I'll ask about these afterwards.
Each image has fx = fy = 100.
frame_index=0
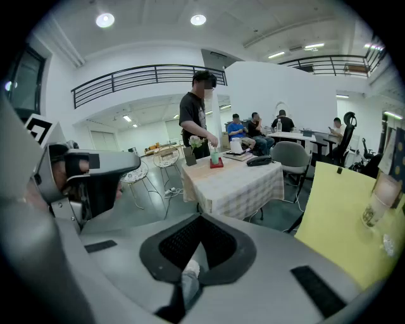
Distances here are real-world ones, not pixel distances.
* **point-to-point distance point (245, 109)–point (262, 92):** 0.941 m
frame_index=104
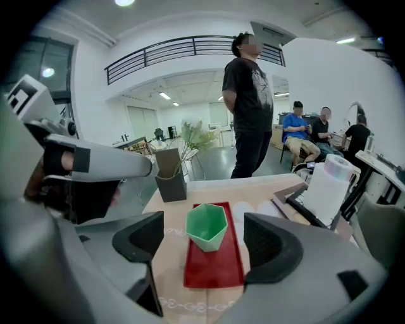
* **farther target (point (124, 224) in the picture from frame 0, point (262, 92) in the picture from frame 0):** Point (262, 92) in the picture from frame 0
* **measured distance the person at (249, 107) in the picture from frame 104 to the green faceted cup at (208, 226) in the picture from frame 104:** 0.714 m
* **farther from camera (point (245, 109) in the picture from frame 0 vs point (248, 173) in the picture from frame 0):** Point (245, 109) in the picture from frame 0
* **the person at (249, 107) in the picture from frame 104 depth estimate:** 0.559 m
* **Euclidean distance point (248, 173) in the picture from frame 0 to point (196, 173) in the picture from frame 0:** 0.354 m
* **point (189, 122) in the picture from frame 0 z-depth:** 0.783 m
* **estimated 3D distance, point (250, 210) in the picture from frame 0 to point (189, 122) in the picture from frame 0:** 0.813 m
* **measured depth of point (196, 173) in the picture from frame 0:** 0.679 m
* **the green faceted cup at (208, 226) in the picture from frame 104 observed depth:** 0.176 m
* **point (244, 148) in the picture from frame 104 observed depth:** 0.668 m
